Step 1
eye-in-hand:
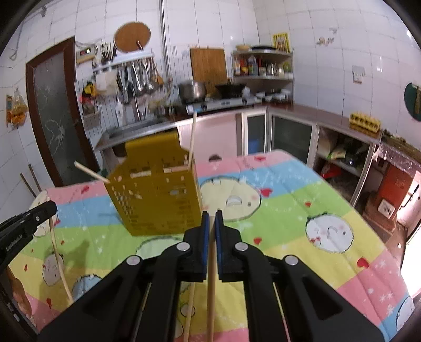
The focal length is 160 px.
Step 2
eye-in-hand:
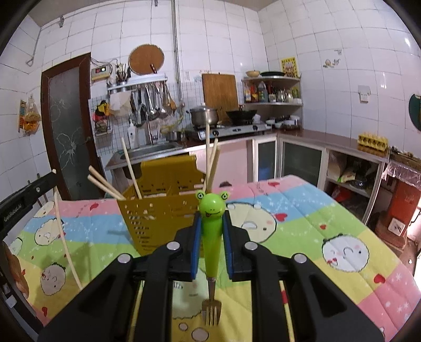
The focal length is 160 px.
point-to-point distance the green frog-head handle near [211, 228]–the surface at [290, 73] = 223.2 cm
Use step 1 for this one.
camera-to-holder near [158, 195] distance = 23.8 cm
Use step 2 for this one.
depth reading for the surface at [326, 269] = 17.1 cm
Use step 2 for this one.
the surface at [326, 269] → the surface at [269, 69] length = 245.8 cm
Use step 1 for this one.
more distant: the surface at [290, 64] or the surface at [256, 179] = The surface at [290, 64]
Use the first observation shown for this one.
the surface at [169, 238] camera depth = 27.5 cm
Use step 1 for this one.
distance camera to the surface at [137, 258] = 6.6 cm
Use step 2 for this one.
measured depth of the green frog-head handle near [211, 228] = 11.0 cm
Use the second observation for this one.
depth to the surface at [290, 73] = 160.4 cm
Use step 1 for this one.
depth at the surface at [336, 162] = 100.1 cm
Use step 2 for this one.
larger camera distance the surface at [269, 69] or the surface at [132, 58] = The surface at [269, 69]
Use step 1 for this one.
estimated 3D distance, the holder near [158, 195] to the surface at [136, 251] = 12.0 cm
